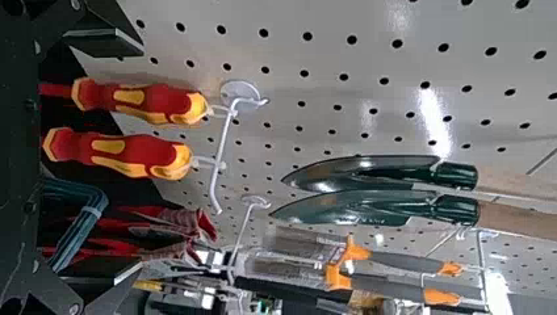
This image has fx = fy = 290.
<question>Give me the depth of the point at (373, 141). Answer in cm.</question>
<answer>25 centimeters</answer>
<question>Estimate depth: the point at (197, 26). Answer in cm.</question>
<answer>19 centimeters</answer>
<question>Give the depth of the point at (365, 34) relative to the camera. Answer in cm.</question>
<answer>18 centimeters</answer>
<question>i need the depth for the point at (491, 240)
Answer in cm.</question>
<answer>39 centimeters</answer>
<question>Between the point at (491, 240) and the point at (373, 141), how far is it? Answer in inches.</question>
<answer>11 inches</answer>
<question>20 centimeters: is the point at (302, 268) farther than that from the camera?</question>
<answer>yes</answer>
